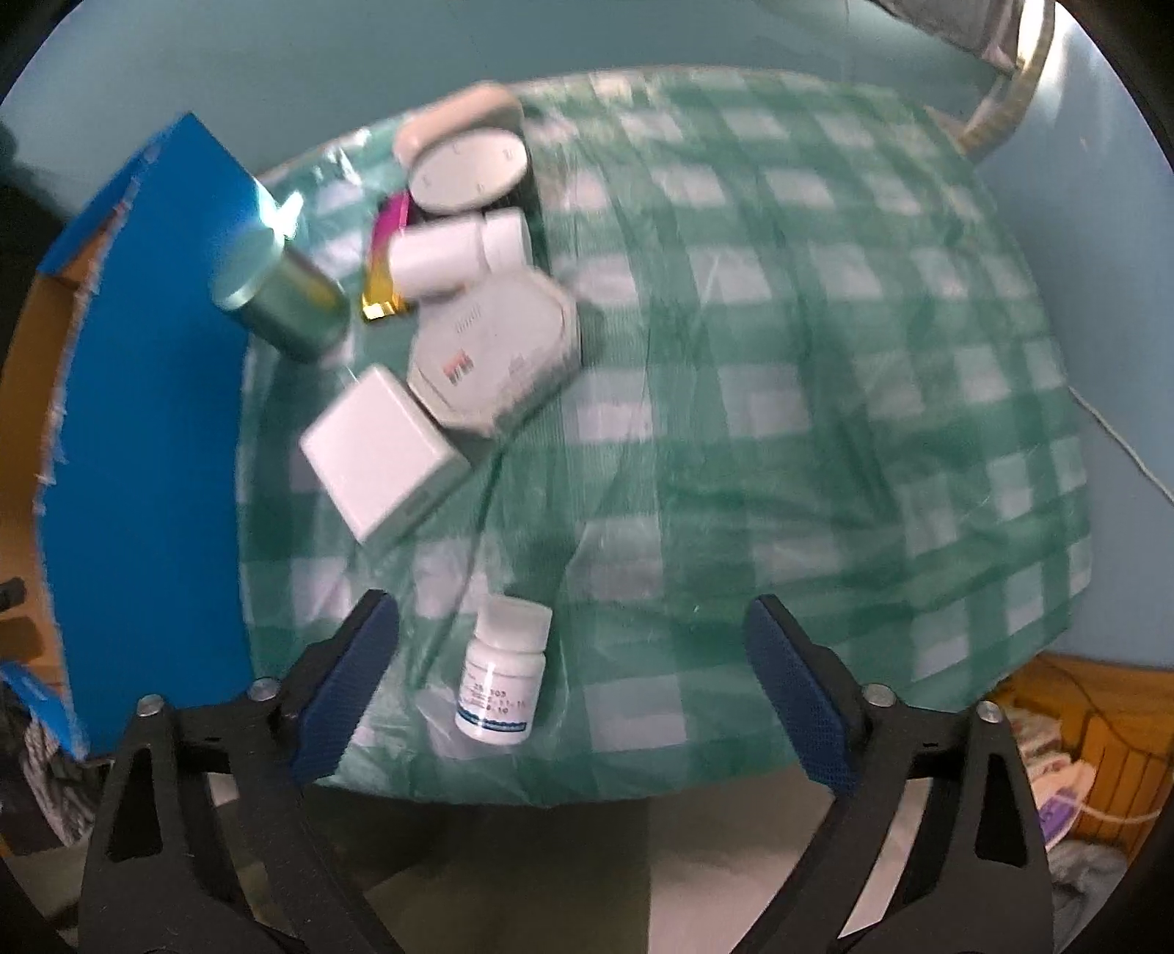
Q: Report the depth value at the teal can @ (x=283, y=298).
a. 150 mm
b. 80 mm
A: a.
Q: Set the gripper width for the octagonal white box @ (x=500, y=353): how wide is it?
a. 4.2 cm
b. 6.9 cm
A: b.
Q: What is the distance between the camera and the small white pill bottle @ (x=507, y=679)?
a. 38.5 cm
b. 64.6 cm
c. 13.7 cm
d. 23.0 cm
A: c.
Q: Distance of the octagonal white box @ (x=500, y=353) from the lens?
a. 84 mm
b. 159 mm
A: b.
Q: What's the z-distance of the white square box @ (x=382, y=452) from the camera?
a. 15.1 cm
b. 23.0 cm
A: a.
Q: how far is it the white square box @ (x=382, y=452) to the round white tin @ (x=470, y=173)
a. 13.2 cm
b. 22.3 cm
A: a.
